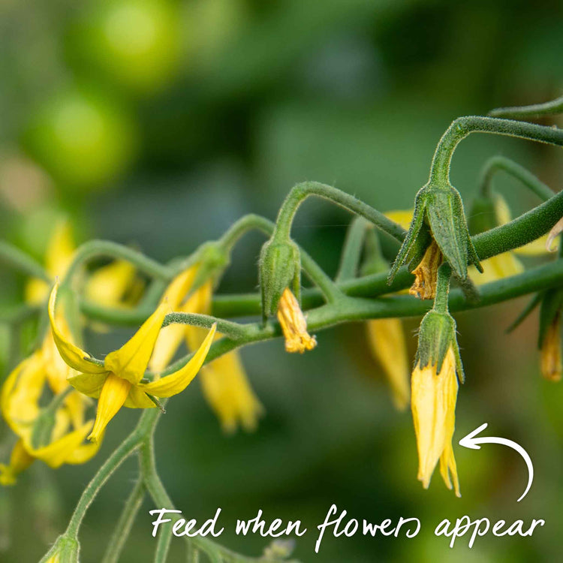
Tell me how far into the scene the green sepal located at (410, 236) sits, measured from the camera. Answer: 151 millimetres
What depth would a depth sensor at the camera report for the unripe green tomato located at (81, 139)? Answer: 366 millimetres
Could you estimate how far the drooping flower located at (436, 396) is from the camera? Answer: 154 millimetres
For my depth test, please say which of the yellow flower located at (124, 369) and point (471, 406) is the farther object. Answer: point (471, 406)
